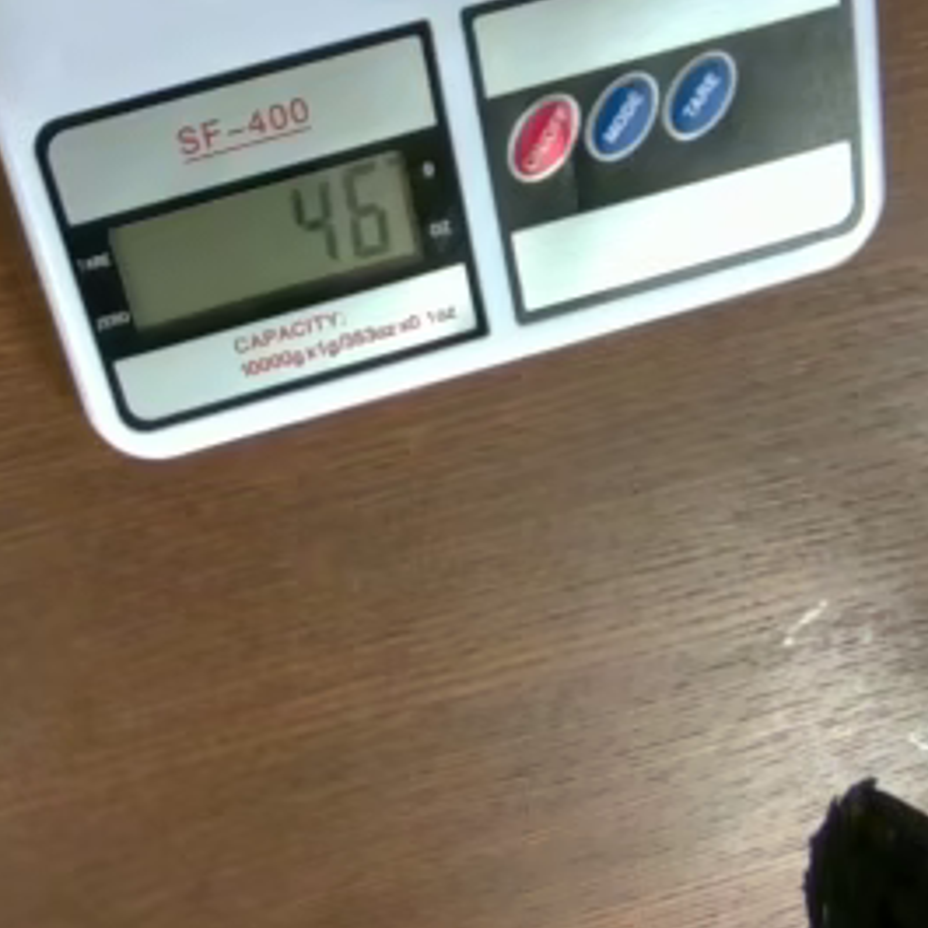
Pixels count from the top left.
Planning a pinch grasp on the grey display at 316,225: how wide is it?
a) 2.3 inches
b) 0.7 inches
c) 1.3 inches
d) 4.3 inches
b
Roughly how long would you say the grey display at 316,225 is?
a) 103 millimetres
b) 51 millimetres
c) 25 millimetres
b
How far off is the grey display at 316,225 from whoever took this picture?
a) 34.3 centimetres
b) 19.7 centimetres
b
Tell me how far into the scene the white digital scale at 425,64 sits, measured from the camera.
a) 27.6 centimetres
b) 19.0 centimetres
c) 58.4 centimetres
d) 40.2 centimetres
b
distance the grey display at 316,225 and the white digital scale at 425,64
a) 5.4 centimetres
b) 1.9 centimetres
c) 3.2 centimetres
c
